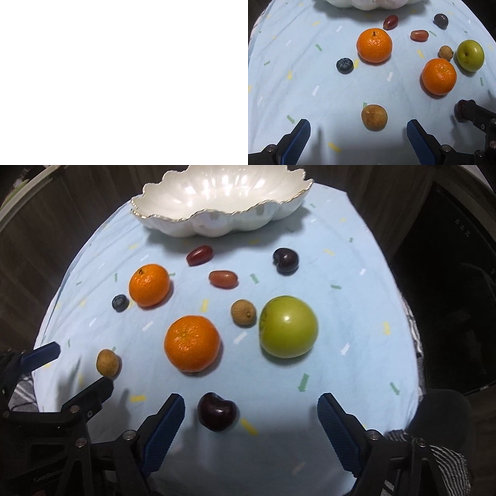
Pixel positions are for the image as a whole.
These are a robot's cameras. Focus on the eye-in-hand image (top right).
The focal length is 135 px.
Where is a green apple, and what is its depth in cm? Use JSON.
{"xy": [470, 55], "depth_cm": 13.6}
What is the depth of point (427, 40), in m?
0.192
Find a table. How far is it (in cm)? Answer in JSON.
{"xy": [294, 66], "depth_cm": 18.7}
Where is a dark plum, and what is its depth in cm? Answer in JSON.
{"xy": [441, 20], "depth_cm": 19.2}
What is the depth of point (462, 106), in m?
0.127
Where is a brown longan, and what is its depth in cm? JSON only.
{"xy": [374, 117], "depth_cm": 12.8}
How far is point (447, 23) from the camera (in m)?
0.191
